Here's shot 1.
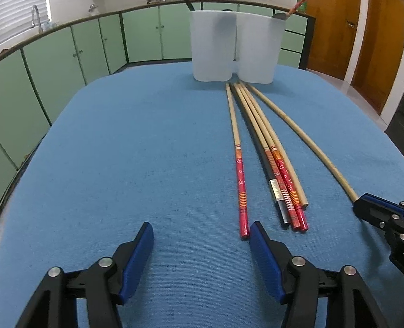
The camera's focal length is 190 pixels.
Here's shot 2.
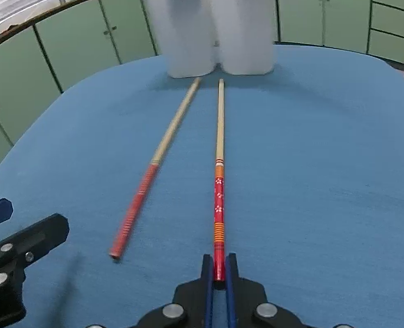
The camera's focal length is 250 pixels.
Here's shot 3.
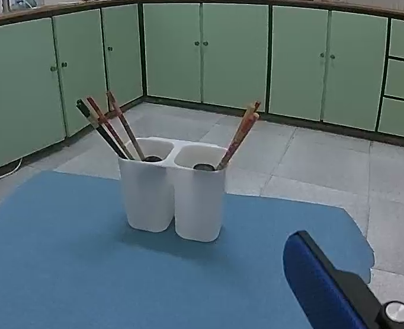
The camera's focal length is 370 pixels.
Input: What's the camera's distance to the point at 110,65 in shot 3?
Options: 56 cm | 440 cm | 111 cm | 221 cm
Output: 221 cm
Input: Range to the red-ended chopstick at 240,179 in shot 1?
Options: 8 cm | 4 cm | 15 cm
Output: 15 cm
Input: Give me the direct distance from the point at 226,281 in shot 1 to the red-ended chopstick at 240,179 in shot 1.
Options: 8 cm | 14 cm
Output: 8 cm
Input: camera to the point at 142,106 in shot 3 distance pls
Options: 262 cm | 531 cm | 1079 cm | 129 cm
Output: 262 cm
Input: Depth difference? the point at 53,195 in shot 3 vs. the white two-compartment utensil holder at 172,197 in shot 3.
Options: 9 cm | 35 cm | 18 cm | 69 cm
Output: 9 cm
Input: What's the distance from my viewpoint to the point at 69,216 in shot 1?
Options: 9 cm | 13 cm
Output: 13 cm
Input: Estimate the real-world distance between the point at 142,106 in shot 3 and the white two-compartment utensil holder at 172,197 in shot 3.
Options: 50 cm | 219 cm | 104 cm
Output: 219 cm
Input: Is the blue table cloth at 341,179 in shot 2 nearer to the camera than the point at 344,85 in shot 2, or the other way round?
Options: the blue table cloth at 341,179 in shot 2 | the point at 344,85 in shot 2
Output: the blue table cloth at 341,179 in shot 2
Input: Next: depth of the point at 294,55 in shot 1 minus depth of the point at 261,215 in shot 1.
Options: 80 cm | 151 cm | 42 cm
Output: 151 cm
